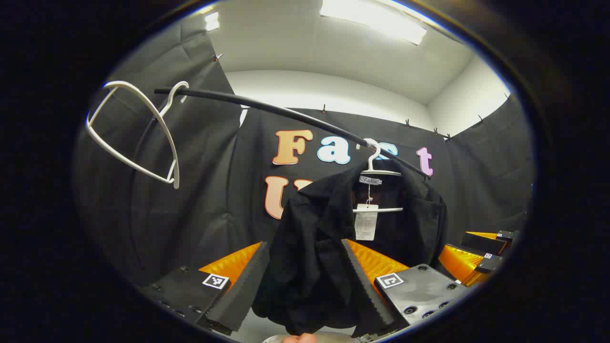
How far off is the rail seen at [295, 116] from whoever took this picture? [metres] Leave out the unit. 0.27
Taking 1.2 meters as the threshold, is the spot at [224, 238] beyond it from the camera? No.
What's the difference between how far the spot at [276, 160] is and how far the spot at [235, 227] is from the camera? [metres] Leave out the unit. 0.18
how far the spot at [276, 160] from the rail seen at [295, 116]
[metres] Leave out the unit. 0.79
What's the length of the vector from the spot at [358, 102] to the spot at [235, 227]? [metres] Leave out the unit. 2.03
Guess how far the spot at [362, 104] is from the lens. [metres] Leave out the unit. 1.70
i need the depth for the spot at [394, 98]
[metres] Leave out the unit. 1.74
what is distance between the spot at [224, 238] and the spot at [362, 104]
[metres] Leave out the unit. 2.15
